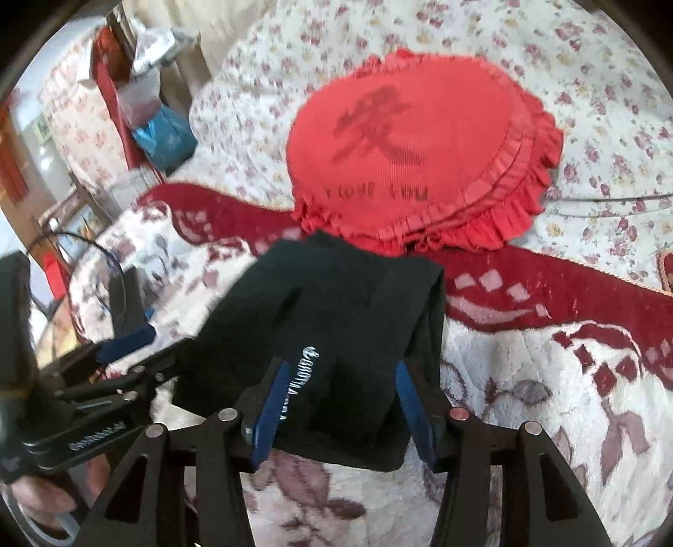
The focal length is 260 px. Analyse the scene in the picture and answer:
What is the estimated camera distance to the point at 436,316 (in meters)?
0.18

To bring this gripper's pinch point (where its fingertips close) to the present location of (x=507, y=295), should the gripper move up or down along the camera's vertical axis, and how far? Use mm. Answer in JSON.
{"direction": "up", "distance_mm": 37}

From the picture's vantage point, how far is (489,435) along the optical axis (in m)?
0.06

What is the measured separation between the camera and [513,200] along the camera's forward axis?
0.799 feet

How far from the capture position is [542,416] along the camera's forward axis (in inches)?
4.93

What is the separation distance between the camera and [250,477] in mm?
166

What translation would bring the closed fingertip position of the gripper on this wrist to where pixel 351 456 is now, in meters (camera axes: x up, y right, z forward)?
(-0.071, 0.008, 0.020)

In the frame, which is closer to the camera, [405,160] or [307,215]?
[405,160]

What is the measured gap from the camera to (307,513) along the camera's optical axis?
0.14 m

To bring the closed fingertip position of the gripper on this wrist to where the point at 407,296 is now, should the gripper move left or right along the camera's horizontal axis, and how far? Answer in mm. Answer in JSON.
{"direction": "right", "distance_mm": 50}

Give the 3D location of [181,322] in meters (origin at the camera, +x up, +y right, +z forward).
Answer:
(-0.036, -0.212, 0.306)

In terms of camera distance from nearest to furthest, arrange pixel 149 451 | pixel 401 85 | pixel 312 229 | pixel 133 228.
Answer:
pixel 149 451 → pixel 401 85 → pixel 312 229 → pixel 133 228

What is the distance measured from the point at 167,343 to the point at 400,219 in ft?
1.13

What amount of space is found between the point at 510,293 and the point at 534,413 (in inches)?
4.51

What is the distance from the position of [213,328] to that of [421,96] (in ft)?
1.11

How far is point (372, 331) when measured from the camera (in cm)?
18.0

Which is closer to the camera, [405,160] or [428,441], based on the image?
[428,441]

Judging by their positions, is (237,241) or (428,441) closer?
(428,441)

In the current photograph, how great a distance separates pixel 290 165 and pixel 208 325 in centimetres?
28.1

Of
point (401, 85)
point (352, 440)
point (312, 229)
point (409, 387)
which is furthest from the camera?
point (312, 229)

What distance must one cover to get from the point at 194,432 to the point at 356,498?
0.13 metres

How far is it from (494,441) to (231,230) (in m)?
0.47

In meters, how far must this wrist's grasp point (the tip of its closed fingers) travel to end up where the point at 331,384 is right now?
0.05

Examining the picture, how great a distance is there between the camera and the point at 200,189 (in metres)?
0.48

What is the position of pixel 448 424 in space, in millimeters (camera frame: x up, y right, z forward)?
(-41, 35, 71)

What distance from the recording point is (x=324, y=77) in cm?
39.0

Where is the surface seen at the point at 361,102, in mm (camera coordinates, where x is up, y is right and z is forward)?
(249, 29, 265)
